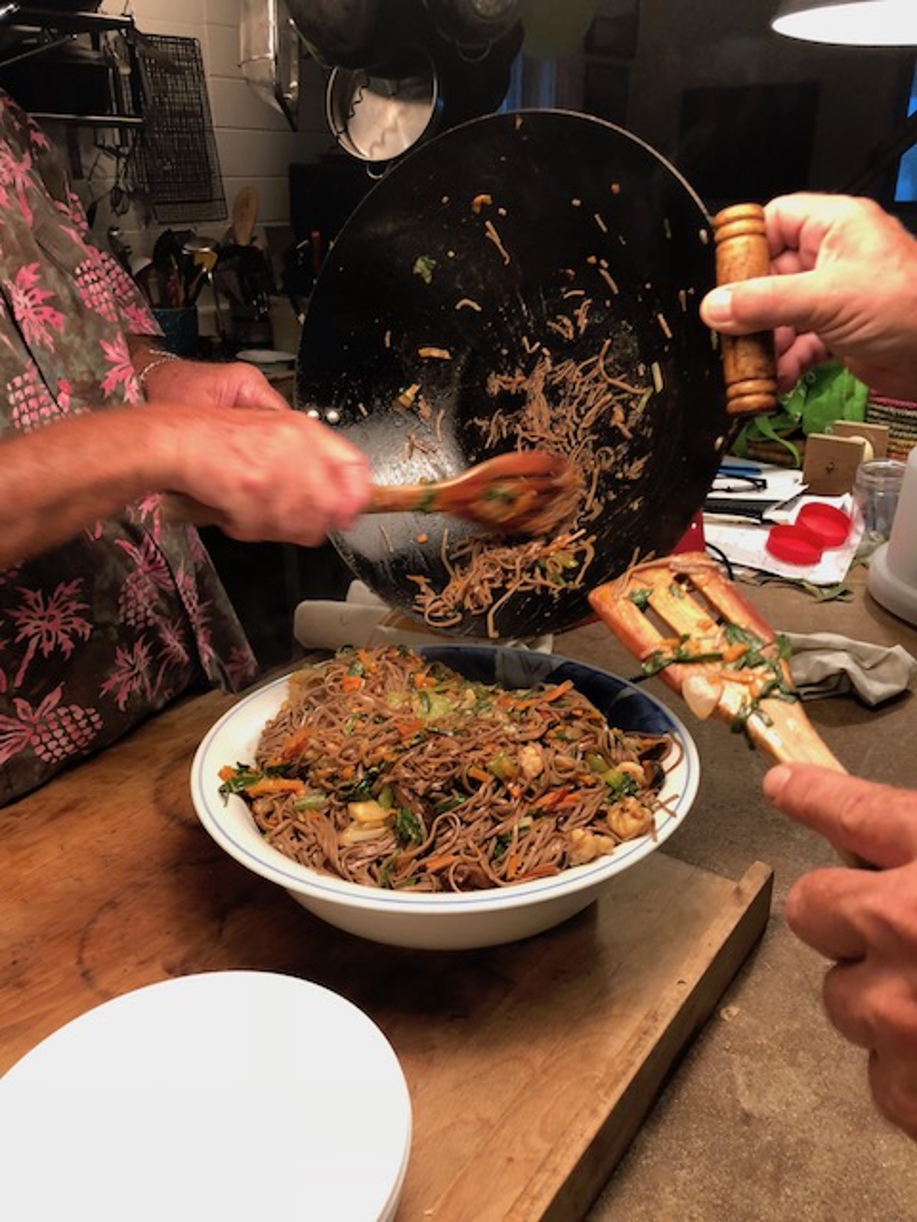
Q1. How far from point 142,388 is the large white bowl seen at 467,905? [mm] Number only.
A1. 549

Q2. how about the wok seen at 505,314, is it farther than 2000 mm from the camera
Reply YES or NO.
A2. NO

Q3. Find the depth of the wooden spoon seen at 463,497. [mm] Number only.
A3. 958

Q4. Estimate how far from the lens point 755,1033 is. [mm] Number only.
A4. 877

